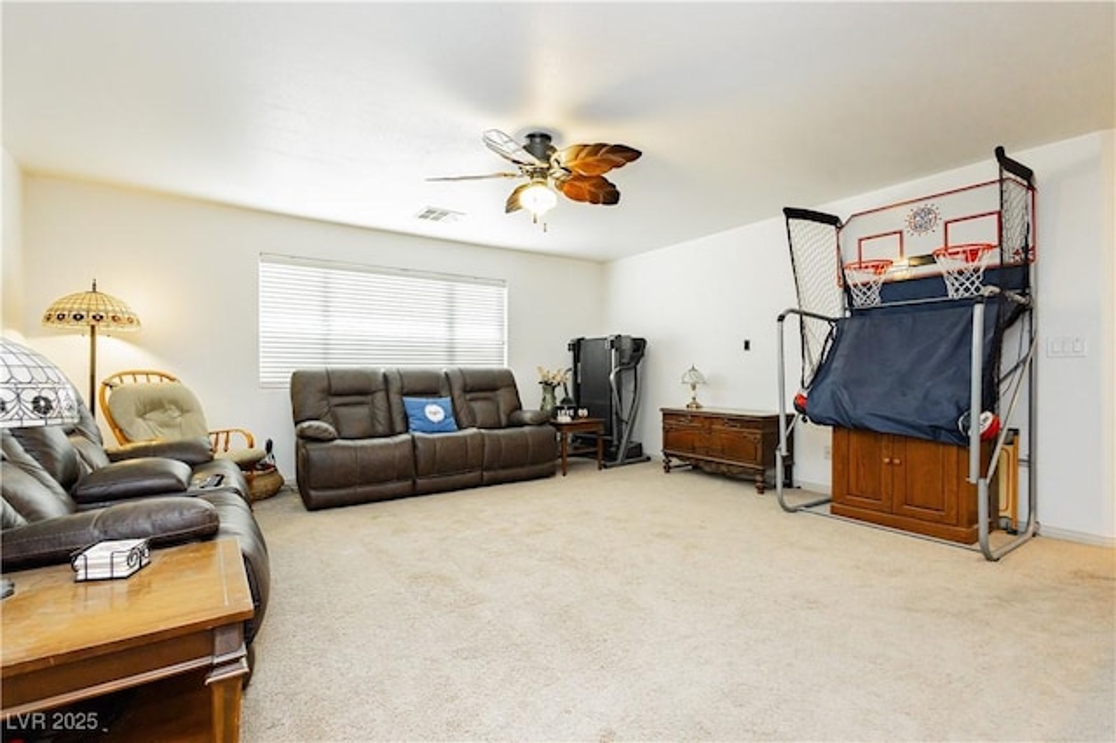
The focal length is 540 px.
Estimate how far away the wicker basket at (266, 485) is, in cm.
442.6
